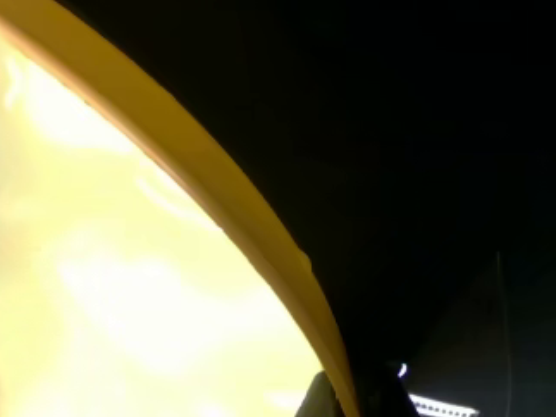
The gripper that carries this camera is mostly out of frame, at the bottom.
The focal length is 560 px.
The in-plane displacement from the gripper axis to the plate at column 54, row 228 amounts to 5.0 cm left and 2.7 cm up.
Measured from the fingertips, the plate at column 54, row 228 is 5.9 cm away.
